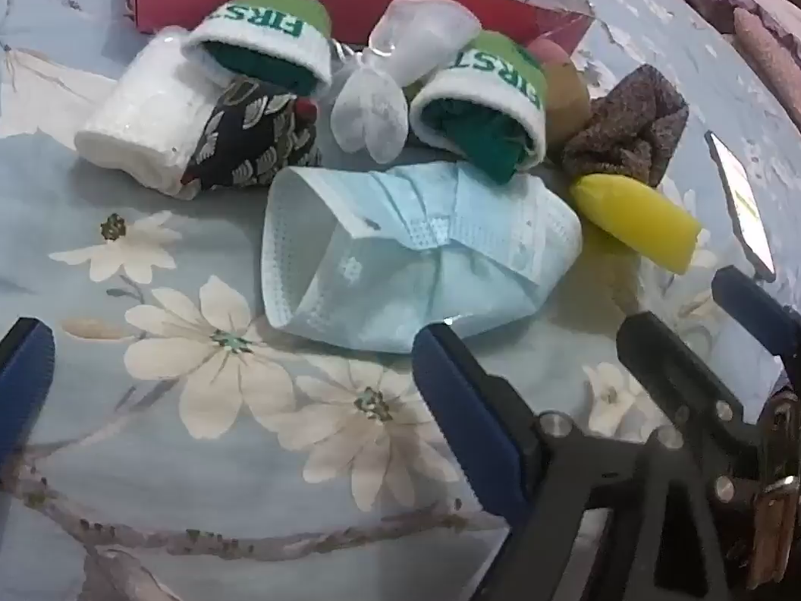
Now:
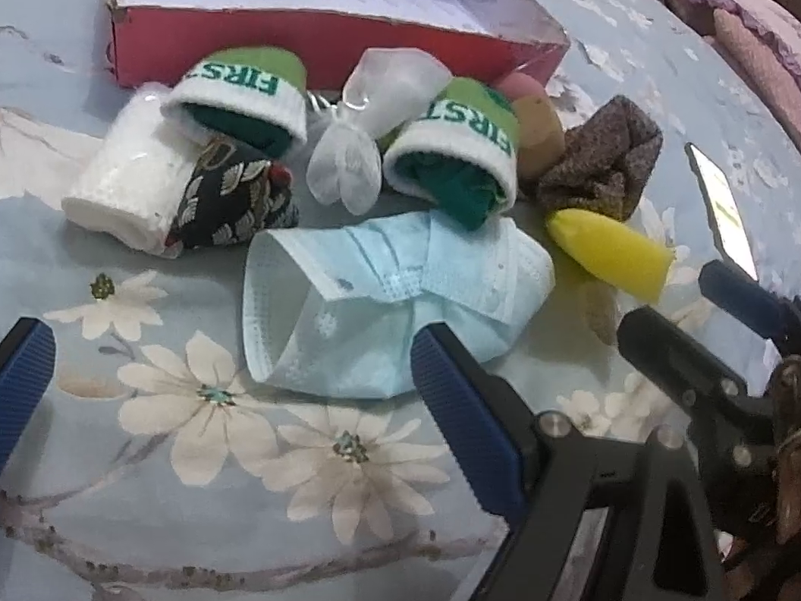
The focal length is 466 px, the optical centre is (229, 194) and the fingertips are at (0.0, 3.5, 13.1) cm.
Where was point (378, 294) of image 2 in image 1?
[405, 240]
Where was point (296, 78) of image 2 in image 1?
[321, 25]
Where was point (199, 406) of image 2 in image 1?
[212, 351]
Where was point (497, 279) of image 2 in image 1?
[525, 236]
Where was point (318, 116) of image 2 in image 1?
[343, 63]
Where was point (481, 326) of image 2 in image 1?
[509, 282]
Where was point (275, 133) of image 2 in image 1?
[299, 75]
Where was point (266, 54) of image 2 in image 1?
out of view
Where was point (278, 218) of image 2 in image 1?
[302, 158]
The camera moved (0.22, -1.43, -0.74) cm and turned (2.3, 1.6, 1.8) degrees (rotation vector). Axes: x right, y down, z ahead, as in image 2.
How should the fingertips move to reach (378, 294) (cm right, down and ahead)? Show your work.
In image 1: (405, 240)
Lens distortion: too large to triangulate
Depth by eye ≈ 13.9 cm
Right of the camera ≈ 4.7 cm
Down from the camera ≈ 3.2 cm
From the fingertips = (right, down, depth) - fingertips = (4.7, 3.2, 13.9) - (0.0, 3.5, 13.1) = (4.7, -0.3, 0.8) cm
Between the fingers? maybe
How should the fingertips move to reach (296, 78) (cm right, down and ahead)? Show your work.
In image 1: (321, 25)
Lens distortion: too large to triangulate
Depth by eye ≈ 19.2 cm
Right of the camera ≈ 2.9 cm
Down from the camera ≈ -4.9 cm
From the fingertips = (right, down, depth) - fingertips = (2.9, -4.9, 19.2) - (0.0, 3.5, 13.1) = (2.9, -8.4, 6.1) cm
Between the fingers? no
